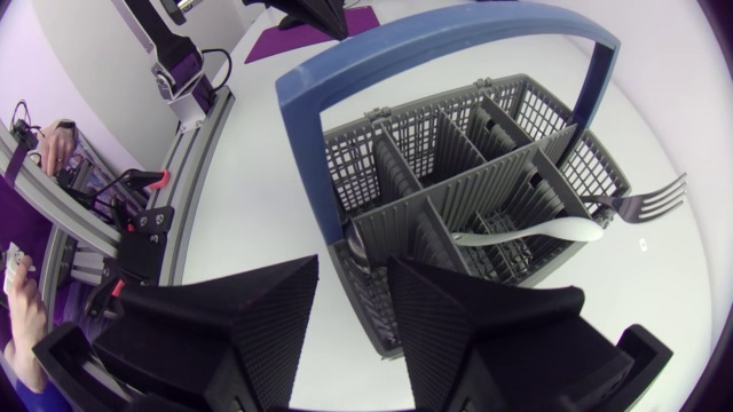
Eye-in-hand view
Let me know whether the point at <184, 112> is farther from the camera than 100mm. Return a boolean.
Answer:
true
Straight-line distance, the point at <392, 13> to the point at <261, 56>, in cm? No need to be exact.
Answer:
approximately 38cm
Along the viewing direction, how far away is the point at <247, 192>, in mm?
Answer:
approximately 322mm
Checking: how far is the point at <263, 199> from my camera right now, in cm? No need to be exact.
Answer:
approximately 31cm
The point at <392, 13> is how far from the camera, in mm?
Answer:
approximately 597mm
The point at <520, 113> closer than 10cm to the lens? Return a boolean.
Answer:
false
